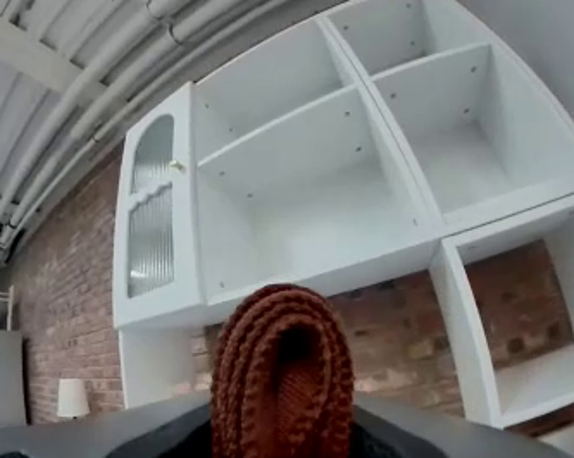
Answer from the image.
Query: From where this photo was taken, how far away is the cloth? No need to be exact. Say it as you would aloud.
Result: sixty-one millimetres
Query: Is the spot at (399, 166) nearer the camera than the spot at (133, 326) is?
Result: yes
